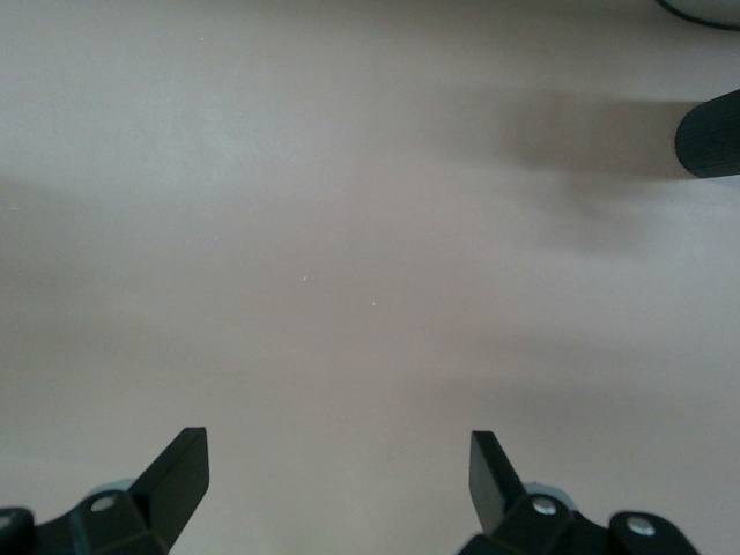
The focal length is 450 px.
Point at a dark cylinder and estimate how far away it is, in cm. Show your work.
Position in the image: (708, 135)
Edges: (707, 102), (707, 177)
Span in pixels = 177 − 102 = 75 px
True span ≈ 8.6 cm
Distance from the camera = focal length × true span ÷ span in pixels = 450 × 8.6 ÷ 75 = 51.6 cm
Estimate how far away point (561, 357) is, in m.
0.611
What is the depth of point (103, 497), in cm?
11.9
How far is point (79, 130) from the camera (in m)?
0.586
